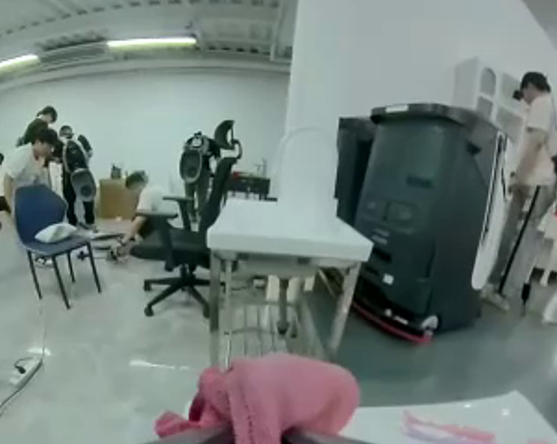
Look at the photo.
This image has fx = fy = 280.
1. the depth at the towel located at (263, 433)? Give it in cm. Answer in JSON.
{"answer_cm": 7.7}
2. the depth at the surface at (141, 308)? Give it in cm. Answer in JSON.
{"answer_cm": 167.1}
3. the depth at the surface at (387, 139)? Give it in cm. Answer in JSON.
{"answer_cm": 128.9}
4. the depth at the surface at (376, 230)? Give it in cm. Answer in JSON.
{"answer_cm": 129.5}
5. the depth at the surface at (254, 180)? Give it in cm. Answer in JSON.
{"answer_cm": 248.9}
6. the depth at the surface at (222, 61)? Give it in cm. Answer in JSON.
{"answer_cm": 391.8}
